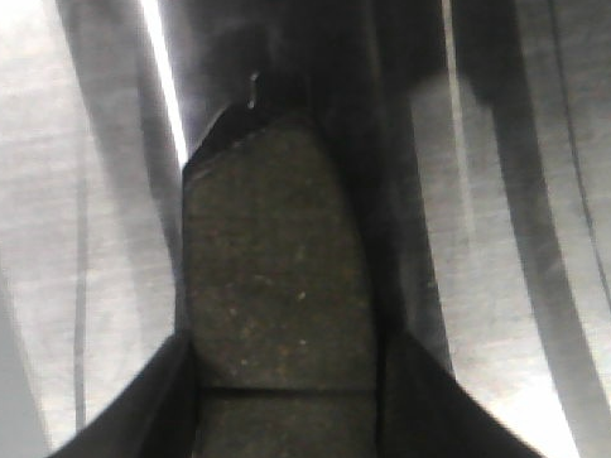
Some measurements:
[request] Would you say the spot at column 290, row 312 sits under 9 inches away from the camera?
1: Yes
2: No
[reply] 1
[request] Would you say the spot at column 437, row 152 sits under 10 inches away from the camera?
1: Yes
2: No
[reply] 1
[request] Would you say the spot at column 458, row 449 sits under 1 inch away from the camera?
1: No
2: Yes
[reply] 1
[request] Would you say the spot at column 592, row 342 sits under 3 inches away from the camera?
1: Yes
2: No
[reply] 2
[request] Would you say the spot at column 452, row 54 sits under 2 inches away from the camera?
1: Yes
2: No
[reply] 2
